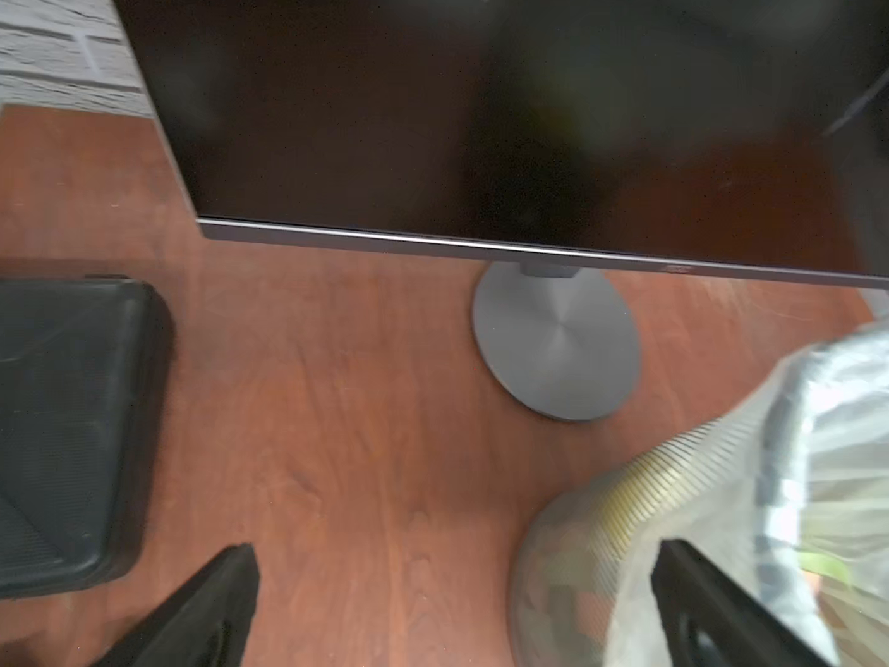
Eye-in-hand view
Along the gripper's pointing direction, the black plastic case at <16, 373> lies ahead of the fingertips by 0.153 m.
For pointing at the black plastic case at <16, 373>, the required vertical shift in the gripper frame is down.
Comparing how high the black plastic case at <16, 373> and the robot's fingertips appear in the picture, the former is higher.
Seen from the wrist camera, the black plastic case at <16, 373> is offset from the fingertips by 0.272 m left.
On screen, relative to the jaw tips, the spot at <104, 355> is higher.
